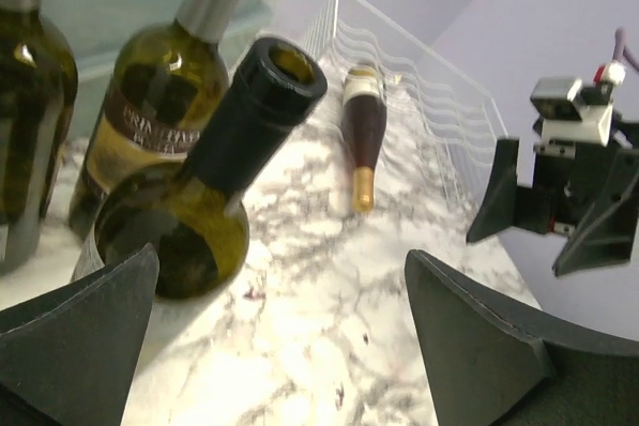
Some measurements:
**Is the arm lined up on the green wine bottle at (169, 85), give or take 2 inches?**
no

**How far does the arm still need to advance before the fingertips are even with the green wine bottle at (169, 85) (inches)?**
5.3

